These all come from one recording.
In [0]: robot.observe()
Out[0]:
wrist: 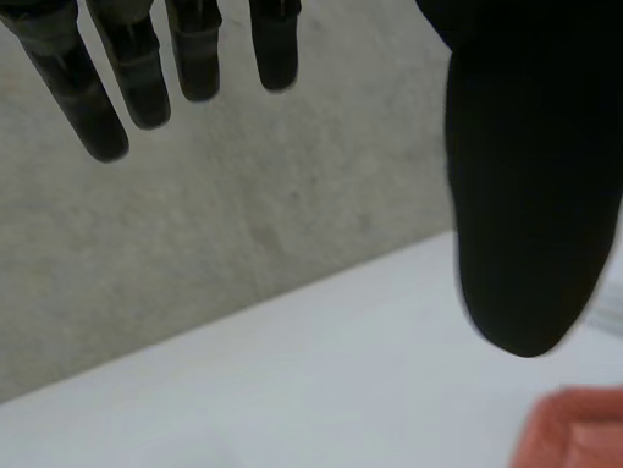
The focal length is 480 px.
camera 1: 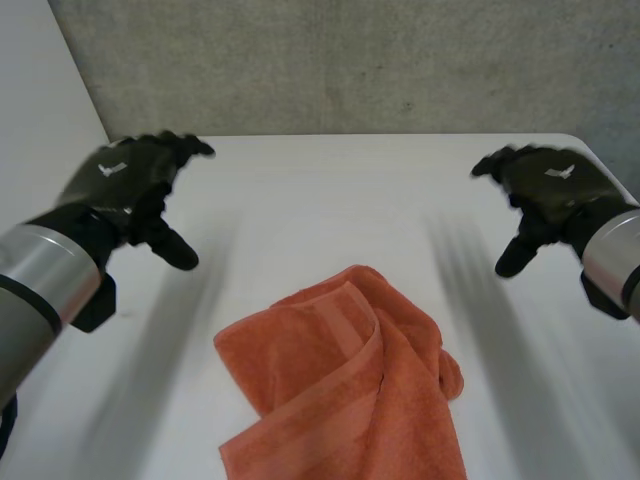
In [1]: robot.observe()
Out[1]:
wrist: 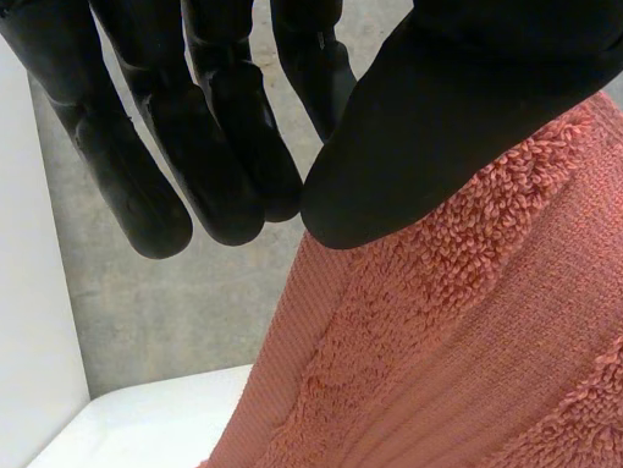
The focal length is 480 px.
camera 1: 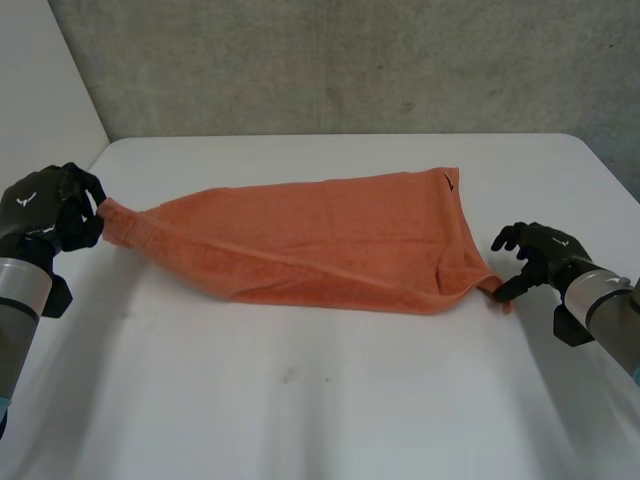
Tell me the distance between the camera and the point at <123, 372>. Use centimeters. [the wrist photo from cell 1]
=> 64.3 centimetres
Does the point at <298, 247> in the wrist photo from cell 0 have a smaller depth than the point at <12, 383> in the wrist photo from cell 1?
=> no
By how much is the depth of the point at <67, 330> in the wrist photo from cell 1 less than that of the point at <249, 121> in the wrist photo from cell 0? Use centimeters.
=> 14.2 centimetres
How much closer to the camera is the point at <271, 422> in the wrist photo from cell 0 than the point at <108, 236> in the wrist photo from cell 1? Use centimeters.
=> 16.5 centimetres
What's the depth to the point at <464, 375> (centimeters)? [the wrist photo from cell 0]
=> 48.6 centimetres
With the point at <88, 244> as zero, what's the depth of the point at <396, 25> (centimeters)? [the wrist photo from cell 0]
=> 15.6 centimetres
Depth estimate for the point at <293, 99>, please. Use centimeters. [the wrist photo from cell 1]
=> 66.5 centimetres
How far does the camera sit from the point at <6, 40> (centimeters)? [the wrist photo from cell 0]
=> 60.0 centimetres
